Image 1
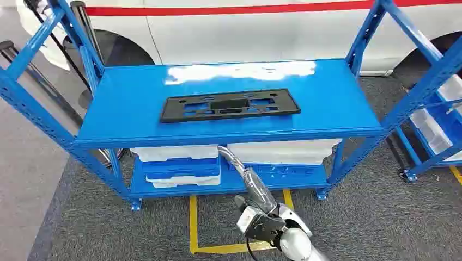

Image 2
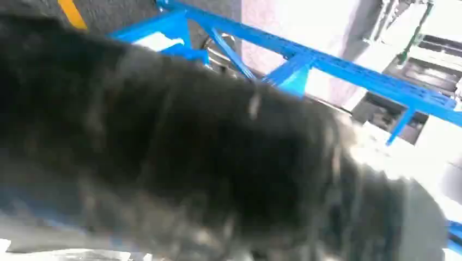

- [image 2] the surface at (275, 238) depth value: 7 centimeters
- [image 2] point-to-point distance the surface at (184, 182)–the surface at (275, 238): 3 centimeters
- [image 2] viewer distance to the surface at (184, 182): 7 centimeters
